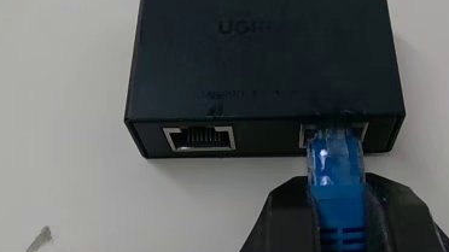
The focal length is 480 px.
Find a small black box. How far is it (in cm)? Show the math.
Position in the image: (261, 51)
Edges: (133, 57), (393, 51)
Size in the image = sqrt((393 - 133)^2 + (57 - 51)^2) = 260 px
Real size: about 5.4 cm
Depth = focal length * real size / size in the image = 480 * 5.4 / 260 = 10.0 cm
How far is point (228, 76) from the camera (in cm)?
9.7
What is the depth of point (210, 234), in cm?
10.6
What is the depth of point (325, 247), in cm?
8.9
